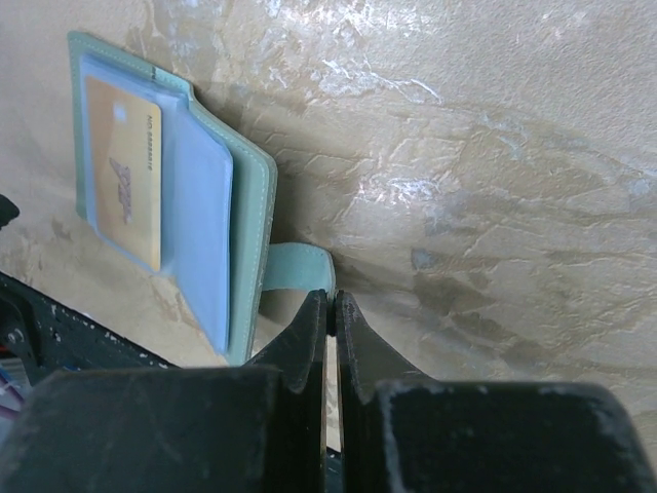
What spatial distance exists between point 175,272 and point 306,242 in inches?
3.04

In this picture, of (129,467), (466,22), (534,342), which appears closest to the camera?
(129,467)

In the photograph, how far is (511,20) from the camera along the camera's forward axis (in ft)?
0.36

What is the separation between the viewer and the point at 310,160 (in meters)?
0.16

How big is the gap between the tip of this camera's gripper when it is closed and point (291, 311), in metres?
0.05

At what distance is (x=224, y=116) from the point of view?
0.17m

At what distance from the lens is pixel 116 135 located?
0.19m

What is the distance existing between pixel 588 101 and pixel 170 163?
0.511ft

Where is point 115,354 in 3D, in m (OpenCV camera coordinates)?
(-0.166, 0.076, 0.299)

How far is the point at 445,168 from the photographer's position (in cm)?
13.2

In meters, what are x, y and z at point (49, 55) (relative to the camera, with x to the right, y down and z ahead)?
(-0.154, -0.106, 0.214)

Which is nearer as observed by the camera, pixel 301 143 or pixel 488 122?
pixel 488 122

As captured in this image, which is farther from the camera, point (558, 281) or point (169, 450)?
point (558, 281)

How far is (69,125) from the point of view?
8.99 inches

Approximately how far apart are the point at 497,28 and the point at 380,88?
0.04 m

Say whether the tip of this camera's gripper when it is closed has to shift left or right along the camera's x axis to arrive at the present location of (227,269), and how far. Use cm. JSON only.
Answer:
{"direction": "left", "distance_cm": 4.0}

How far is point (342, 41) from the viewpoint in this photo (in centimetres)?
13.4

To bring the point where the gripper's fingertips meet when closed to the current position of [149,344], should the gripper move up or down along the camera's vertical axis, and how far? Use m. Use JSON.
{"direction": "down", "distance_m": 0.044}

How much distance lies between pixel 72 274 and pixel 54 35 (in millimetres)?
162

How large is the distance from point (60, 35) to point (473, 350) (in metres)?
0.25

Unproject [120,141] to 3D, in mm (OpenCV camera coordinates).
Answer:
(-101, -52, 187)

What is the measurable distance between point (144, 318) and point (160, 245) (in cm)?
8.9

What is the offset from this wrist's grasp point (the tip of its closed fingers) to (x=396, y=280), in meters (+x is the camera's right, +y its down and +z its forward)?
(0.025, -0.007, 0.008)

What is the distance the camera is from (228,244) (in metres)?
0.15

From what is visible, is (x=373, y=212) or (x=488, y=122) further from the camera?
(x=373, y=212)

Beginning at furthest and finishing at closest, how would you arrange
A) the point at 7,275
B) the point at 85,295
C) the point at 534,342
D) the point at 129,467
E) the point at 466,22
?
the point at 7,275 → the point at 85,295 → the point at 534,342 → the point at 466,22 → the point at 129,467

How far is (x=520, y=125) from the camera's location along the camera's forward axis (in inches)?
4.60
